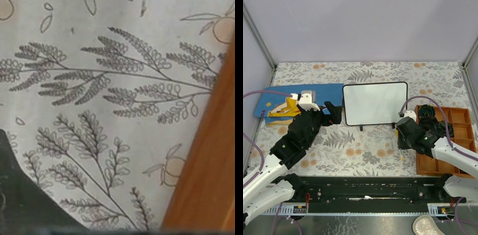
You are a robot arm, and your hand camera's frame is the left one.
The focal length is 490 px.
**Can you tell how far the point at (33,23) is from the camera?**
196 millimeters.

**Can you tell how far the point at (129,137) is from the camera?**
216 millimeters.

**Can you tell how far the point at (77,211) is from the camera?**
224 millimeters.

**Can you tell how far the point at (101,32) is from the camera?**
201 millimeters.

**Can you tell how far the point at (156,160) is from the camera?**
221 millimeters.

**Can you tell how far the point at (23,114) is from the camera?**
207 millimeters.

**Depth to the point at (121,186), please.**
222 millimeters.

